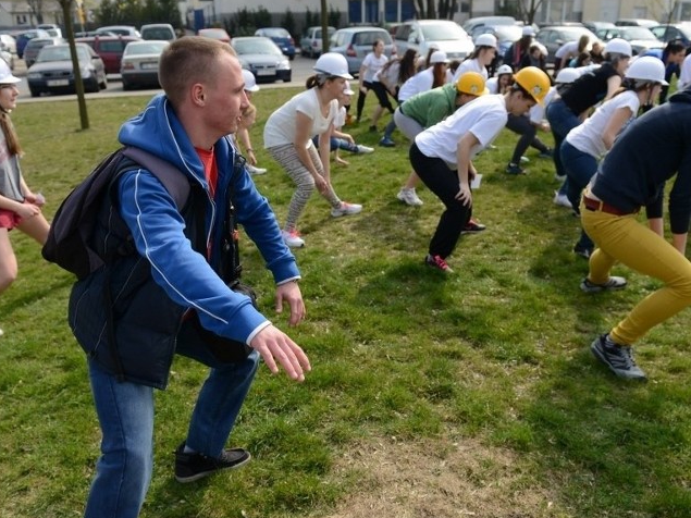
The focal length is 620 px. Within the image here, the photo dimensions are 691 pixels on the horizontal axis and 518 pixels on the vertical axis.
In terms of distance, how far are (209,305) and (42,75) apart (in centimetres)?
1973

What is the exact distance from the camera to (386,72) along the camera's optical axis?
38.5ft

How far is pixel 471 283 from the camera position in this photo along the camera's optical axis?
17.6 ft

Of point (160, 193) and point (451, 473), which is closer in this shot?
point (160, 193)

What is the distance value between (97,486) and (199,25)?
5764 cm

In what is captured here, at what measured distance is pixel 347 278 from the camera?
5537 mm

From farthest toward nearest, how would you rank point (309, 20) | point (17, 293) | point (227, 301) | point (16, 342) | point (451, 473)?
1. point (309, 20)
2. point (17, 293)
3. point (16, 342)
4. point (451, 473)
5. point (227, 301)

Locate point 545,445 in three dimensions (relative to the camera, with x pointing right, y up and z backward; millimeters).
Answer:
(1083, -1009, -3326)

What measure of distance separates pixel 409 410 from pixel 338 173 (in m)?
5.85

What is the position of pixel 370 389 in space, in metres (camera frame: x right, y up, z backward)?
(0.16, -0.80, -3.82)

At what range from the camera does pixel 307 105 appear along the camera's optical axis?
19.8 ft

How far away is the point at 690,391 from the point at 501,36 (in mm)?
19239

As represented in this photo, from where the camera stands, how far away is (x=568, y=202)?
7231 millimetres

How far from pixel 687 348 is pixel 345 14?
4897cm

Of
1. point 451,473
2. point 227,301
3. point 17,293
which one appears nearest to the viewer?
point 227,301

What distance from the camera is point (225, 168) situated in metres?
2.46

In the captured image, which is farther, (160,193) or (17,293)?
(17,293)

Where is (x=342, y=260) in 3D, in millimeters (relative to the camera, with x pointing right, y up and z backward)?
(-30, -17, -5929)

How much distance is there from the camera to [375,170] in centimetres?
900

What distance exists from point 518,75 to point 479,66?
181 inches

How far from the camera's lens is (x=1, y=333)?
4739 millimetres

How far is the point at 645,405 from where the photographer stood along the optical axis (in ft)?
11.9
